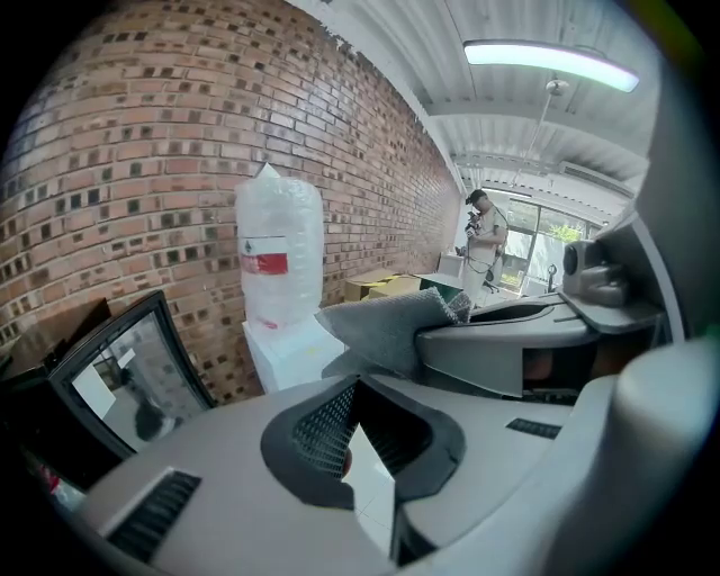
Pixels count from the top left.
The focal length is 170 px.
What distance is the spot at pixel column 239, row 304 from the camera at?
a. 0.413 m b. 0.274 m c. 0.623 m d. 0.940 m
c
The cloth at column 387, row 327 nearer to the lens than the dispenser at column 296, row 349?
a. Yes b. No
a
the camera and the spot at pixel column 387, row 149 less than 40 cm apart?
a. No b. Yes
a
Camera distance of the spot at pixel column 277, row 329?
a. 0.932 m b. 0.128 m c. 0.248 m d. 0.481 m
d
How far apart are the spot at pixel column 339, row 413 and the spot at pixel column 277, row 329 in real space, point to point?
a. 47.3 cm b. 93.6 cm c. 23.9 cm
a
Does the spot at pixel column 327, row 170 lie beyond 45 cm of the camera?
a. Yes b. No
a
